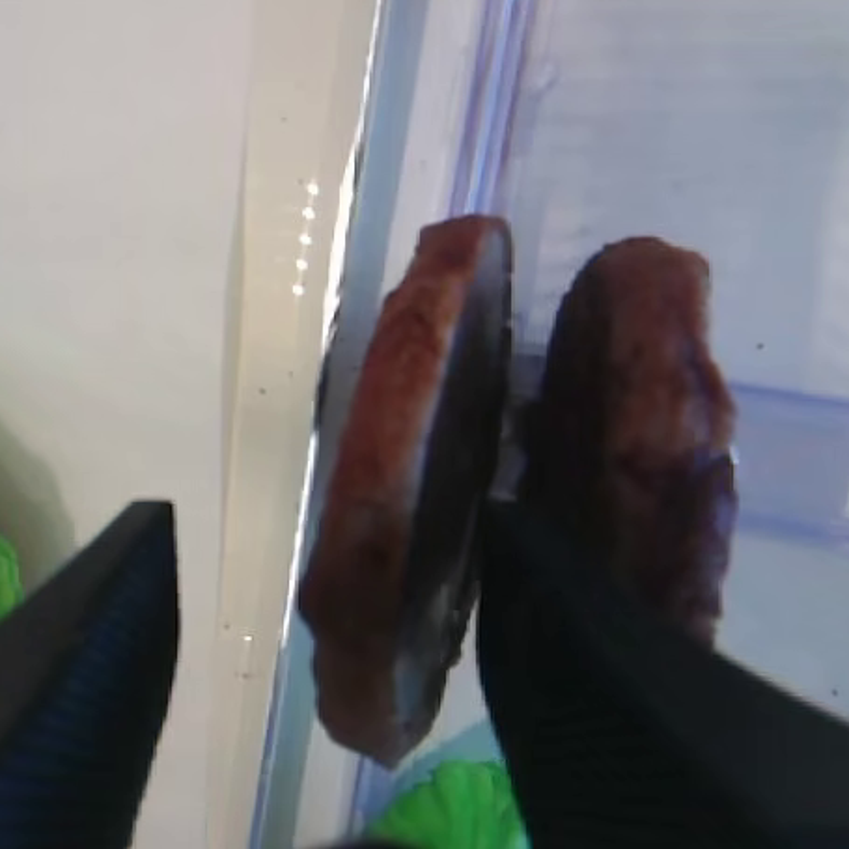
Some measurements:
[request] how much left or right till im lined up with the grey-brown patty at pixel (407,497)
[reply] Looks like 0.4 inches to the right.
